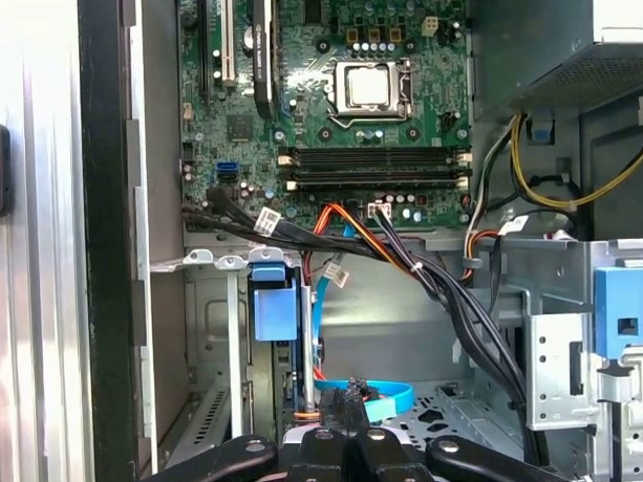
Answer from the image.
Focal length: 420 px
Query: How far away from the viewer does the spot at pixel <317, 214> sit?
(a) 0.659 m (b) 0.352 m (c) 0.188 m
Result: b
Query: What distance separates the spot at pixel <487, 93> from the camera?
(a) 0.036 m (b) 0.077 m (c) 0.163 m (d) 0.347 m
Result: d
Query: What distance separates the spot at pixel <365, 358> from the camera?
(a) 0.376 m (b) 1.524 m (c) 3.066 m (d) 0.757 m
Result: a
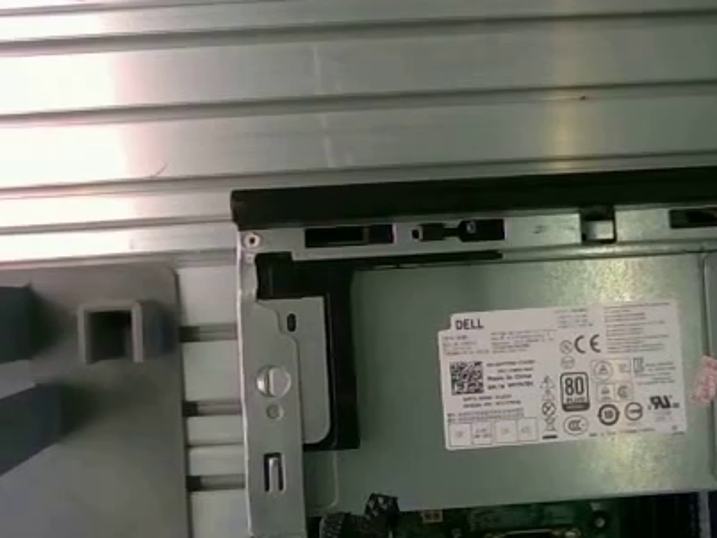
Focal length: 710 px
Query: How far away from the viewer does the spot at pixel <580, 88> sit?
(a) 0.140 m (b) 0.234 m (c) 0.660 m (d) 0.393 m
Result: d
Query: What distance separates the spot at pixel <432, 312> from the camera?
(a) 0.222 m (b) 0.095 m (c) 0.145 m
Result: a
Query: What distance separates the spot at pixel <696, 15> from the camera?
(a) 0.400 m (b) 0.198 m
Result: a
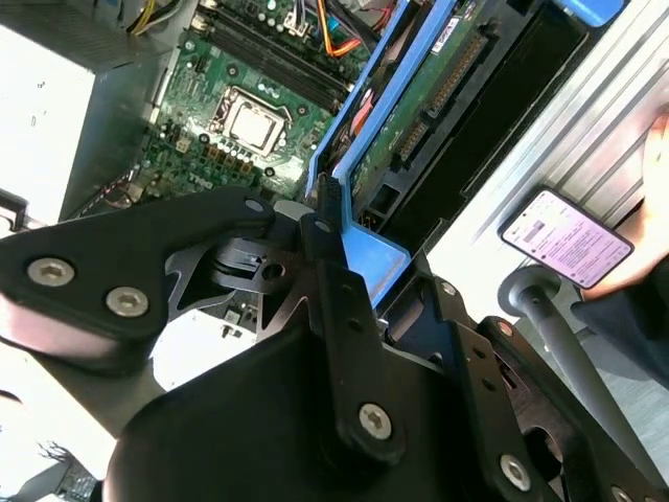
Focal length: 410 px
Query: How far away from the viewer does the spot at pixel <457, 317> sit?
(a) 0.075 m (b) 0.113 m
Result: b
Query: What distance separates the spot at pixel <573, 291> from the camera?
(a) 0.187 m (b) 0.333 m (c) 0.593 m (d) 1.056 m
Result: c
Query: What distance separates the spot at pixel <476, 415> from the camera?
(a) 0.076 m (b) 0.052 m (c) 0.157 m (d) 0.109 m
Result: a
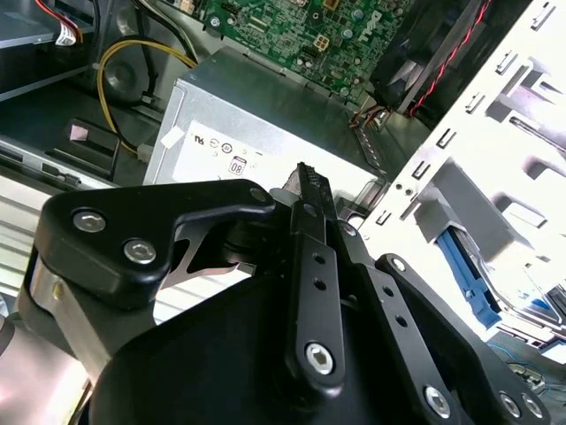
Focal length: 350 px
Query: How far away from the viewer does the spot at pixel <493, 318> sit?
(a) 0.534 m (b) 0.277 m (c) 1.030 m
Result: b
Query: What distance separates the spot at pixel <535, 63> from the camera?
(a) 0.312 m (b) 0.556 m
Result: a
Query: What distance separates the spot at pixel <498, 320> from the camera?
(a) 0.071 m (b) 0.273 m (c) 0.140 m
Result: b
